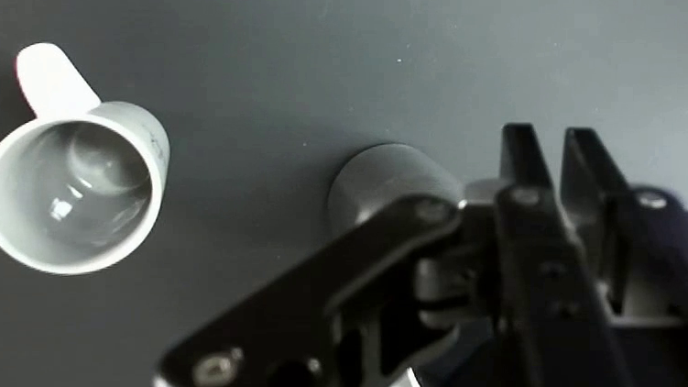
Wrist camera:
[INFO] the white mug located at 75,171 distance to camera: 452 mm.
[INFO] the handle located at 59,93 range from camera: 362 mm.
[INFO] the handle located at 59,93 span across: 46 mm.
